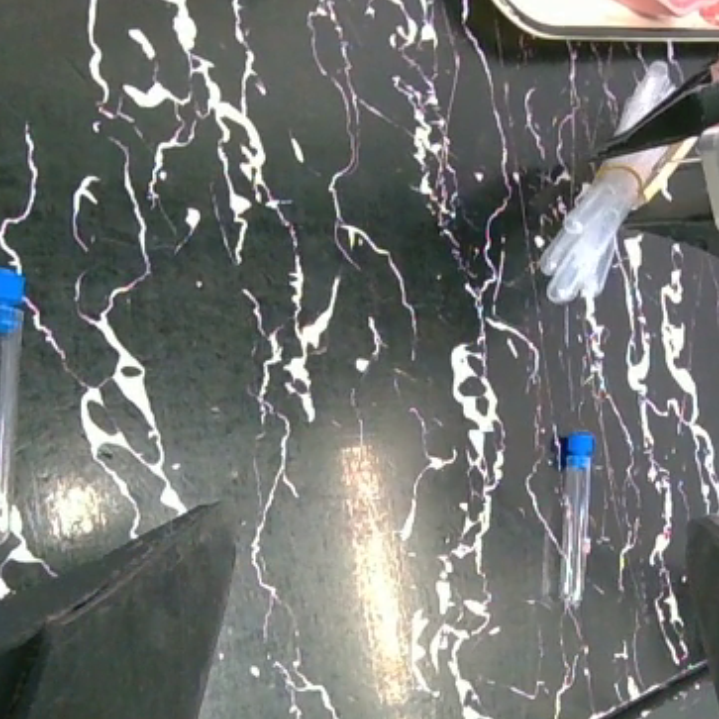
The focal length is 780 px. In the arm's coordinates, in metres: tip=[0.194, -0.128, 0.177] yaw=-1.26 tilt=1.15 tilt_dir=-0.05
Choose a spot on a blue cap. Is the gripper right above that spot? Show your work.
Blue cap: pixel (0, 288)
Where the gripper would land: (170, 529)
Gap right in the picture ~ -0.062 m
Gap up in the picture ~ 0.075 m
Picture right, in the arm's axes = (cos(yaw), sin(yaw)) = (cos(-1.26), sin(-1.26)) = (0.306, -0.952)
Picture up, in the arm's axes = (-sin(yaw), cos(yaw)) = (0.952, 0.306)
Move = gap right * picture right + gap up * picture up = -0.062 * (0.306, -0.952) + 0.075 * (0.952, 0.306) = (0.052, 0.082) m
New position = tip + move = (0.194, -0.128) + (0.052, 0.082) = (0.246, -0.046) m
Distance to move = sqrt(0.052**2 + 0.082**2) = 0.097 m
Lined up (within 0.02 m)? 0.097 >= 0.02, so no
